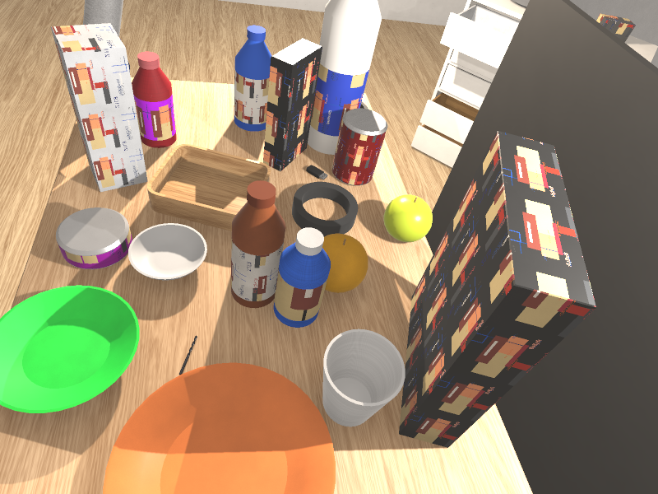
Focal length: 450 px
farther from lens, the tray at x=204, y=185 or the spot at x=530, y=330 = tray at x=204, y=185
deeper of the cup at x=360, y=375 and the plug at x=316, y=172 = plug
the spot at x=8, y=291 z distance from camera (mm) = 1390
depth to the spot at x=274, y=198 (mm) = 471
